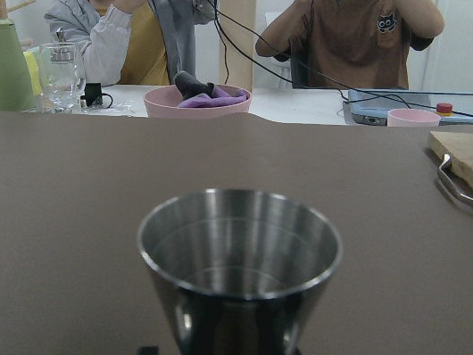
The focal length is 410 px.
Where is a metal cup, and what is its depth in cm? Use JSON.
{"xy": [239, 257], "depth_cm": 12.1}
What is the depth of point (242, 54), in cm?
111.2
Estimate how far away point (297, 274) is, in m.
0.11
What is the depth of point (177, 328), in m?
0.10
